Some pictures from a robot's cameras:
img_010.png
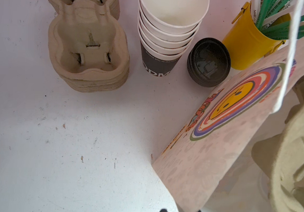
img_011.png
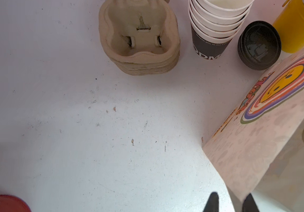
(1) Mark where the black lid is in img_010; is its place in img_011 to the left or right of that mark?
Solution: Right.
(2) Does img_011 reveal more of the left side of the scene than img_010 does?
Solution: Yes.
